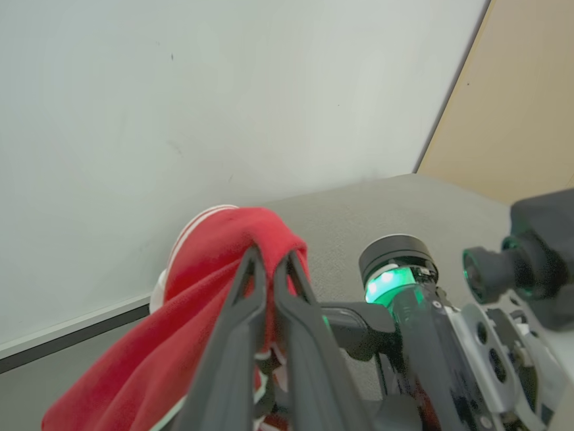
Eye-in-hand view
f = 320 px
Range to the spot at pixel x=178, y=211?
0.715 m
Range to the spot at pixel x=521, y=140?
1.464 m
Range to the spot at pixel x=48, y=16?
0.409 m
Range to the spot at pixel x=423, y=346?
0.138 m
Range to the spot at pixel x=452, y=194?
1.167 m
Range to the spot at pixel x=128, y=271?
0.682 m
